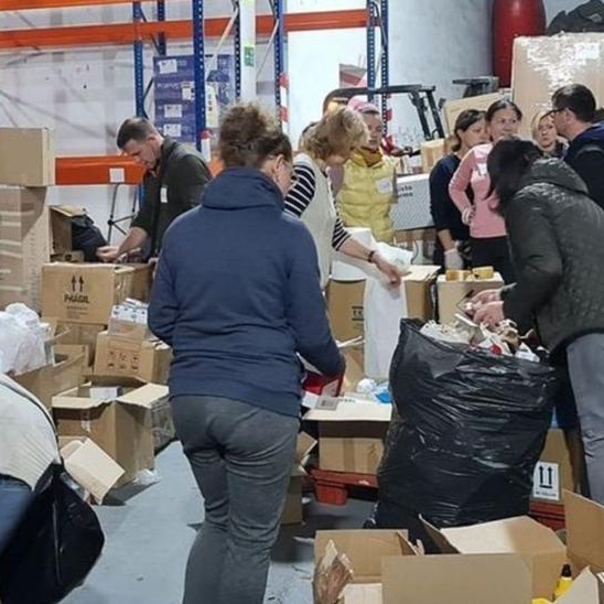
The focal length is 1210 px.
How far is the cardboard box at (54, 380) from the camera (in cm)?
467.2
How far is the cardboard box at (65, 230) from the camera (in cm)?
625.8
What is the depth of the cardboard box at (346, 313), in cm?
551.2
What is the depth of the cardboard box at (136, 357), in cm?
512.1
